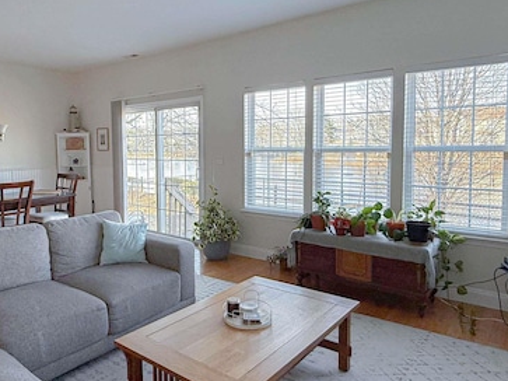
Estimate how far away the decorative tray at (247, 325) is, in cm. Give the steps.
Opposite edges: (223, 319), (271, 317)
True size ≈ 24.7 cm
Apparent size = √((271 - 223)² + (319 - 317)²) = 48 px
Focal length ≈ 420 px
Depth = focal length × true size / apparent size = 420 × 24.7 / 48 = 216.1 cm
